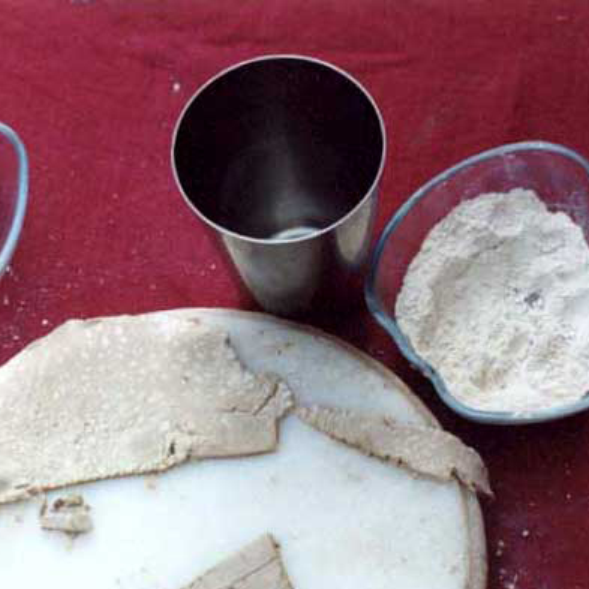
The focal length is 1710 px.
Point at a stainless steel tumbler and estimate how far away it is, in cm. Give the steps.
Position in the image: (284, 173)
Edges: (260, 59), (307, 307)
Size in the image = sqrt((307 - 260)^2 + (307 - 59)^2) = 252 px
Physical size: about 10.3 cm
Depth = focal length * physical size / size in the image = 1710 * 10.3 / 252 = 69.9 cm
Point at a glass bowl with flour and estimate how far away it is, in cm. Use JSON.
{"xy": [522, 285], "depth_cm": 69.5}
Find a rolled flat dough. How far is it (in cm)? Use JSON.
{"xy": [183, 525], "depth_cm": 68.9}
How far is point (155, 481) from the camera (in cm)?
69.4
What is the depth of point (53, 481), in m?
0.697
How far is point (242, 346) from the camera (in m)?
0.707
